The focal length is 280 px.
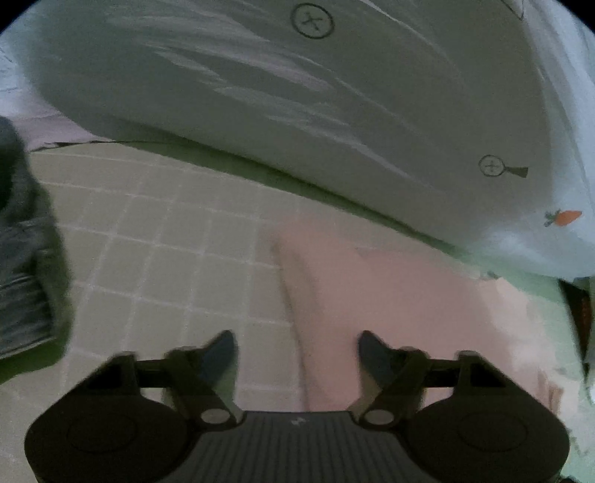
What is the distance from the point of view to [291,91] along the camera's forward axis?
185 mm

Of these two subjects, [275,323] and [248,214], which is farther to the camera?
[248,214]

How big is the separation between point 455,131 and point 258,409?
25.5cm

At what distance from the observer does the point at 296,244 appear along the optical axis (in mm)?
232

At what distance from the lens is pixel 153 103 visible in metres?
0.199

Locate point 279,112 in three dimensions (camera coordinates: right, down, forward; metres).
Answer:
(-0.017, -0.128, 0.204)

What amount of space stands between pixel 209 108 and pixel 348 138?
0.413 ft

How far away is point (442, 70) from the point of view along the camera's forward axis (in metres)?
0.142

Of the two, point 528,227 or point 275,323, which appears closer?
point 275,323

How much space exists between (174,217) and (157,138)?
0.115 metres

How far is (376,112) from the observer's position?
0.619 feet

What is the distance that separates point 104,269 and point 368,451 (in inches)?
7.58

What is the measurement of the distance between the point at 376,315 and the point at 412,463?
184 mm

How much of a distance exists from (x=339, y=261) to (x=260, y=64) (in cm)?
17.8

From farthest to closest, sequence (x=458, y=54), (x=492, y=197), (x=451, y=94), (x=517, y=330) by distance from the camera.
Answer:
(x=517, y=330) → (x=492, y=197) → (x=451, y=94) → (x=458, y=54)

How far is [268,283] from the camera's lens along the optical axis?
0.202m

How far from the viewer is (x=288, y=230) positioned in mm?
238

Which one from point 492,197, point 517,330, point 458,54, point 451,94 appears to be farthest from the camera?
point 517,330

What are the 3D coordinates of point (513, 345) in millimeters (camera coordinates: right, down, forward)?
(273, 102, 265)

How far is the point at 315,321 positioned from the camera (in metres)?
0.199

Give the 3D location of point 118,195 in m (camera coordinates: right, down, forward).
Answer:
(-0.156, -0.060, 0.193)

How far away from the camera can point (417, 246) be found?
0.294 meters

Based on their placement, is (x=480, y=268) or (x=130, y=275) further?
(x=480, y=268)
